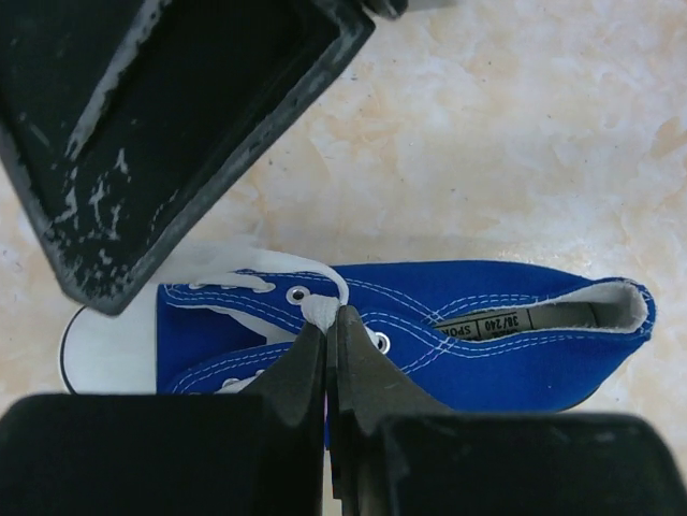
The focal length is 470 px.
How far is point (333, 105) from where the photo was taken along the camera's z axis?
0.914 ft

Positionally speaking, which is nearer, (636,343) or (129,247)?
(129,247)

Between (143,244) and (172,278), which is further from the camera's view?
(172,278)

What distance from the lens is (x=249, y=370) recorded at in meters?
0.195

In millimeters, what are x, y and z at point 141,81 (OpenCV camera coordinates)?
(-32, -28, 73)

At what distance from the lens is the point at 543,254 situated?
0.245 meters

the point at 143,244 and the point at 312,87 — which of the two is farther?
the point at 143,244

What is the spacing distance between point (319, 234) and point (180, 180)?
17.5cm

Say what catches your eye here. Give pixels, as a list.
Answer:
- white lace (321, 309)

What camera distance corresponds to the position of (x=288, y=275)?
19.5cm

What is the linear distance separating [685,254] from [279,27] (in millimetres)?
254

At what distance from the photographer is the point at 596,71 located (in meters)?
0.273

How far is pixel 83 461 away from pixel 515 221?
249 mm

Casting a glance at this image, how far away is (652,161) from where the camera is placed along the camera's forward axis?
25.5cm

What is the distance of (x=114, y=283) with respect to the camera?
0.303 feet

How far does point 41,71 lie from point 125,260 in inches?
1.40

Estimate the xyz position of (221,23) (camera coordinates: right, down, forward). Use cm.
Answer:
(-1.9, -3.6, 7.0)

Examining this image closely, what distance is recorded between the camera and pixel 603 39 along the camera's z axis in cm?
27.8
